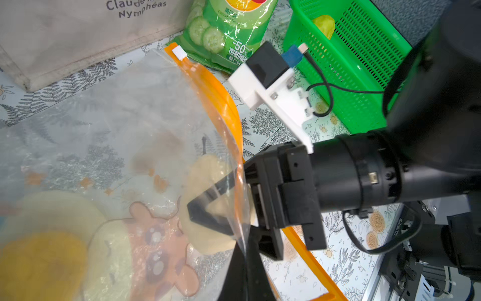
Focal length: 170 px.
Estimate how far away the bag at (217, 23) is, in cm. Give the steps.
Real size ≈ 12.0 cm
Edge pixels: (190, 12), (261, 40)
Size in the image = √((261 - 190)² + (40 - 12)²) = 76 px
Depth = focal length × real size / size in the image = 170 × 12.0 / 76 = 26.8 cm
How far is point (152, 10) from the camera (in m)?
0.263
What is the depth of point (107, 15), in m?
0.224
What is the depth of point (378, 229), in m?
0.329
